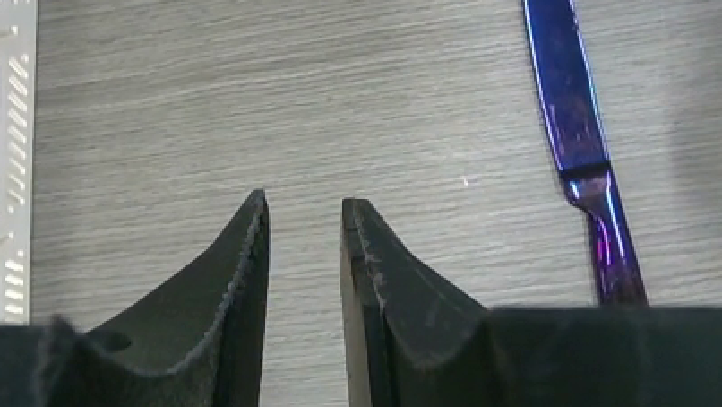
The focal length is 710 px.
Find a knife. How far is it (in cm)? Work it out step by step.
Location: (565, 85)
Edge pixels: (541, 103), (593, 90)
Apparent span = √((593 - 541)² + (103 - 90)²) = 54 px
Real span ≈ 1.9 cm
Distance = focal length · real span / apparent span = 710 · 1.9 / 54 = 25.0 cm
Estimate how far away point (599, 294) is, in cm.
27.2
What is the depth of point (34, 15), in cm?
26.7
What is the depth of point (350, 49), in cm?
26.0
